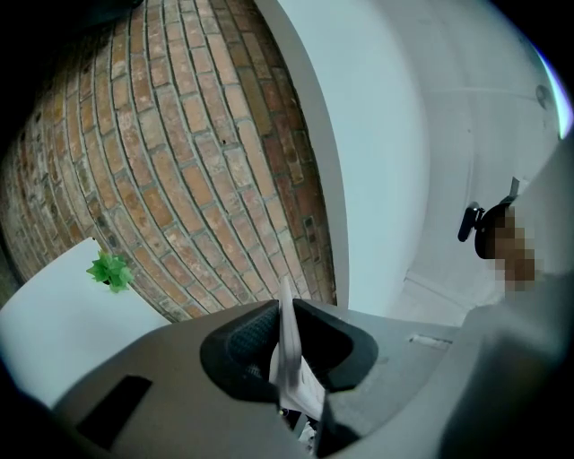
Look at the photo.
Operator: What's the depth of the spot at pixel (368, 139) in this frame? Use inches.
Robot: 13.8 inches
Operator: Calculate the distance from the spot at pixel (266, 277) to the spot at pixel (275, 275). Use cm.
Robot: 3.9 centimeters
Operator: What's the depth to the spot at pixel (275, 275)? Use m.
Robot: 0.517 meters
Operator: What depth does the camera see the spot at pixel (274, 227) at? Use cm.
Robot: 45.6 centimeters
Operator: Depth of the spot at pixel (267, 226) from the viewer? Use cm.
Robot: 44.1 centimeters
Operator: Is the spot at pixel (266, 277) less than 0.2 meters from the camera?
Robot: no
